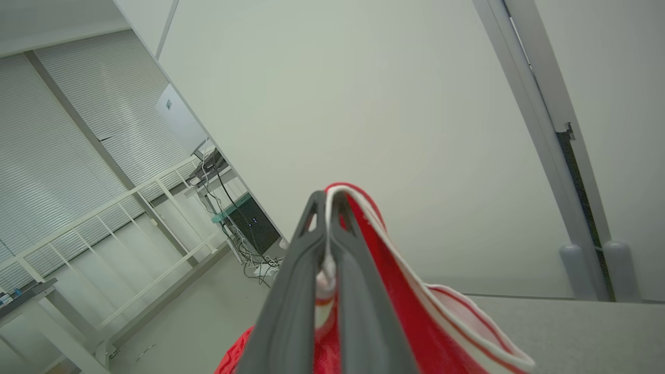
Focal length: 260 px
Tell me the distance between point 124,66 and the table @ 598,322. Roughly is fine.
about 2.54 m
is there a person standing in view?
no, nobody's in view
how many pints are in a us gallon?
8 pints
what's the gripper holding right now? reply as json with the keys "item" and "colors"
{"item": "fabric", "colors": ["red", "white"]}
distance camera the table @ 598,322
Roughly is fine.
about 0.29 m
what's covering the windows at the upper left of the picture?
those are light-colored horizontal blinds.
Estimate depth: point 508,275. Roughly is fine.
about 0.63 m
